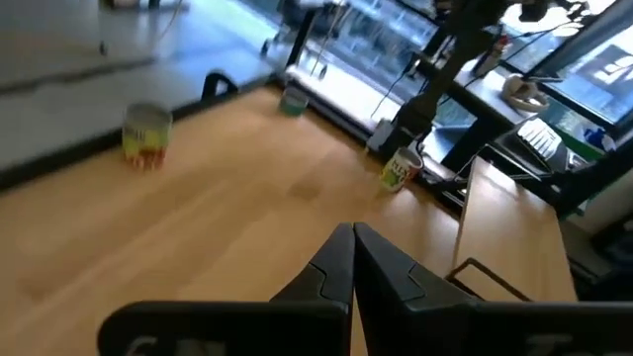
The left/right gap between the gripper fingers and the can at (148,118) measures 25.8 cm to the left.
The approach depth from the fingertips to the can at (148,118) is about 36.5 cm.
